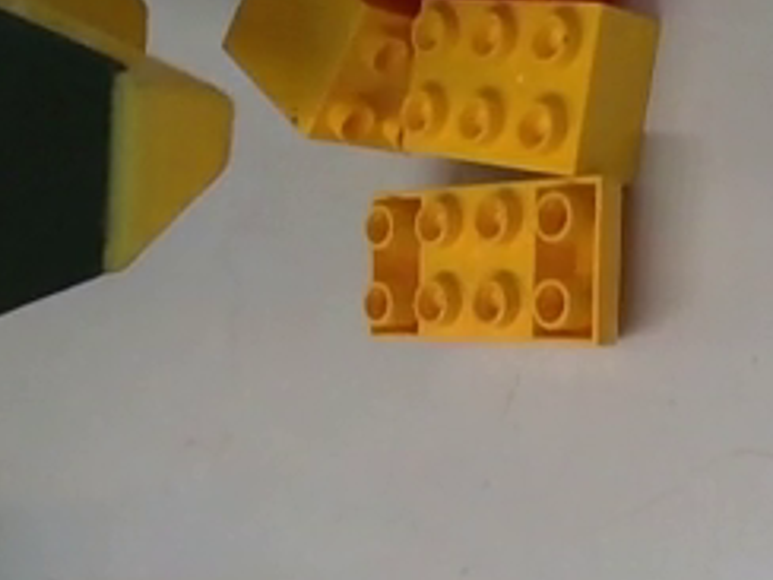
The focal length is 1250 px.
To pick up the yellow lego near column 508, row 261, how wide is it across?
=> It measures about 1.2 inches.
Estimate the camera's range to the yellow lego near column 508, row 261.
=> It's about 9.6 inches away.
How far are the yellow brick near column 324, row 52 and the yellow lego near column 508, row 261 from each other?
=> I get 2.4 inches.
